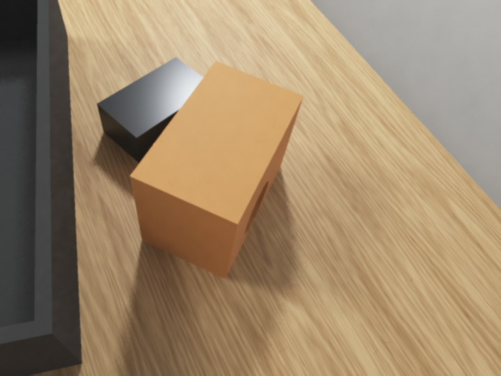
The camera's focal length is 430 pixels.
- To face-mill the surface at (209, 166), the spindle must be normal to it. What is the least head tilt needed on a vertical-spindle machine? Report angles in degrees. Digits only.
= 0
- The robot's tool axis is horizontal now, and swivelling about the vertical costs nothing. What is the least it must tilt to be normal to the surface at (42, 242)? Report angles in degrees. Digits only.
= 90
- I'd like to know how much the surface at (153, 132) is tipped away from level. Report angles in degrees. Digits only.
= 90
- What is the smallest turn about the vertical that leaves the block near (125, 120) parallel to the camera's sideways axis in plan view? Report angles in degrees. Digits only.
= 49
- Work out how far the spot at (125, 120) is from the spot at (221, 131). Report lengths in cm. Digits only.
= 8
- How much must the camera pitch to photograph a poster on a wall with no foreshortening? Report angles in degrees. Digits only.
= 56
